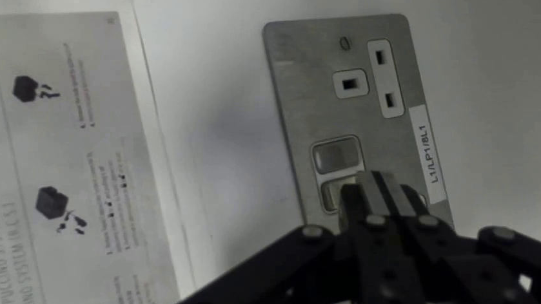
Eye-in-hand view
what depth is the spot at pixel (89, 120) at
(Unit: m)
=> About 0.163 meters.
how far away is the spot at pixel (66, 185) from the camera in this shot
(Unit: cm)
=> 15.8 centimeters.
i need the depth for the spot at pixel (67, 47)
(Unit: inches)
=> Approximately 6.4 inches.
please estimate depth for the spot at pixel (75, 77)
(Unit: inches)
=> 6.4 inches.
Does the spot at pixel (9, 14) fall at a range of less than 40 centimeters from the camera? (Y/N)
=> Y
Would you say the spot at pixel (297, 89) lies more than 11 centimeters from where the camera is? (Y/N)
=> Y
